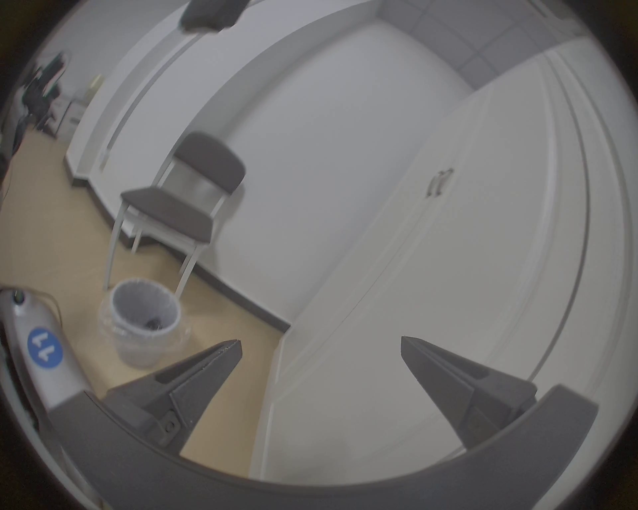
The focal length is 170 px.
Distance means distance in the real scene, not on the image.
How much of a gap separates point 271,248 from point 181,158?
2.327 ft

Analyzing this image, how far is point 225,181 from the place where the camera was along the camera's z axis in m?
0.815

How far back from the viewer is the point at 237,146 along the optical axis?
89.9 centimetres

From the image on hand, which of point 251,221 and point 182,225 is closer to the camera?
point 182,225

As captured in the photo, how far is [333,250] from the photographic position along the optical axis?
41.70 inches

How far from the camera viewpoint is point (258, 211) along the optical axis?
0.983m

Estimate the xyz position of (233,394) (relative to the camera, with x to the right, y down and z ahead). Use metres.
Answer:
(-0.343, 0.554, 0.525)

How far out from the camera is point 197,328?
0.691 meters

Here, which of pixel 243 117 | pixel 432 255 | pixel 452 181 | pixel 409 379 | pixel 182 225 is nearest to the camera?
pixel 409 379

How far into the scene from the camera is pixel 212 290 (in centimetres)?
101.5

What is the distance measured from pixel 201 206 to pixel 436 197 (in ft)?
3.945

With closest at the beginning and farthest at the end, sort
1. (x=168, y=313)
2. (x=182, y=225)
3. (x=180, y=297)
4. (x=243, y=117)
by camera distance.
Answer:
(x=168, y=313), (x=182, y=225), (x=180, y=297), (x=243, y=117)

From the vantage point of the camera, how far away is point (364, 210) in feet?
3.377

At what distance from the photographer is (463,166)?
37.0 centimetres

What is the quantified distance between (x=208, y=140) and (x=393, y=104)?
121.7cm

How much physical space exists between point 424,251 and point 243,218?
966mm

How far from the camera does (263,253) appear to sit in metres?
1.030

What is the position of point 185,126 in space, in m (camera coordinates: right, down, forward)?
(-0.678, -0.655, 0.599)

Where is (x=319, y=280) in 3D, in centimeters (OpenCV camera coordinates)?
(0.2, 15.4, 108.7)

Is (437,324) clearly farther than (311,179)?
No

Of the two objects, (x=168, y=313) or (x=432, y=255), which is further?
(x=168, y=313)

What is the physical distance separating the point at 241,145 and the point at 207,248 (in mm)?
686

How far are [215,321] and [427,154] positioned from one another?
1.368m
